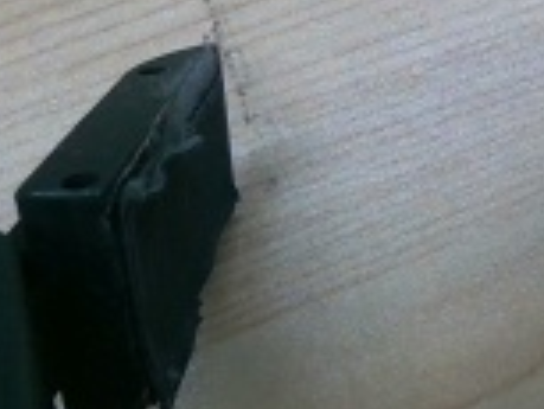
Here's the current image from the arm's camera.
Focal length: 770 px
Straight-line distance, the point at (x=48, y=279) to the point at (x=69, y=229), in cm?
0.6 cm
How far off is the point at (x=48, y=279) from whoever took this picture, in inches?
2.9 in
